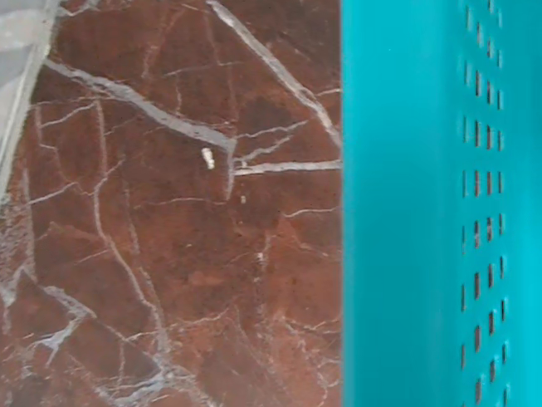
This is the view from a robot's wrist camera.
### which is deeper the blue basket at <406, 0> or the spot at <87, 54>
the spot at <87, 54>

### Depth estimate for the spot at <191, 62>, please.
10.0 inches

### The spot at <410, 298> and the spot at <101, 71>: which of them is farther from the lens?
the spot at <101, 71>

